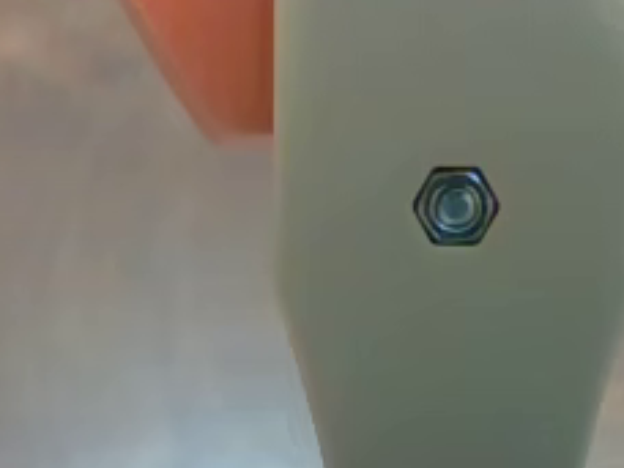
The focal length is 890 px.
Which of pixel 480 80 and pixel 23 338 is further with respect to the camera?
pixel 23 338

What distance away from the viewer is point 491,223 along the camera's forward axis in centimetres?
7.6

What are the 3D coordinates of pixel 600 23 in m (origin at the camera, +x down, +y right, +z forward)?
(-0.018, 0.024, 0.072)

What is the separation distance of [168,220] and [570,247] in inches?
9.79

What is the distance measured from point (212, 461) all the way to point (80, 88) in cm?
13.3

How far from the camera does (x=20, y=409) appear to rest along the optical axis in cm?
31.1

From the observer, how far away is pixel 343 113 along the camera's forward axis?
77mm

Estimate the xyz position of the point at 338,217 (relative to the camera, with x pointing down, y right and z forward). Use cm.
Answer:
(-0.1, 0.3, 7.8)

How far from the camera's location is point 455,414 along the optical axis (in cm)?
7.9

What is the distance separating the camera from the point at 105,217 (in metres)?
0.315

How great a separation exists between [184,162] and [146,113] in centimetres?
2.1

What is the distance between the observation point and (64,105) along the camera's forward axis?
1.041 feet

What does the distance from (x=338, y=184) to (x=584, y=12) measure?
2.6cm

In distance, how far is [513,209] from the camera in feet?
0.247

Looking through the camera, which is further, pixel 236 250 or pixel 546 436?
pixel 236 250

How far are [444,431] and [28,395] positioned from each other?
0.257 metres

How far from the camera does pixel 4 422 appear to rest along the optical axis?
311mm

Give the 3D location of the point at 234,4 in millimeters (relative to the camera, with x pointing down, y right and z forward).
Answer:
(-21, -7, 85)

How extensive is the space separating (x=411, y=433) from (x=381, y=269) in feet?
0.050

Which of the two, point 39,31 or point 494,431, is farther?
point 39,31

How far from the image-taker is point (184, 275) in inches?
12.30
